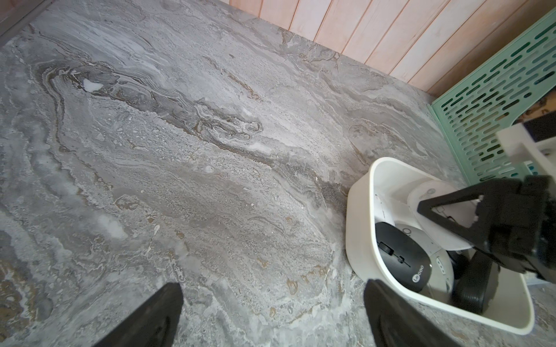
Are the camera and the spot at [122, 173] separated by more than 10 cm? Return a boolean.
True

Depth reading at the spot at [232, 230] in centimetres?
22

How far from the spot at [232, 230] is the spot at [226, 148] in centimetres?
10

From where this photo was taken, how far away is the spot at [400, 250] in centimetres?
22

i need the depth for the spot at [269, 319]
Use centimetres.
20

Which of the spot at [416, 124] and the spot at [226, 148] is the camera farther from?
spot at [416, 124]

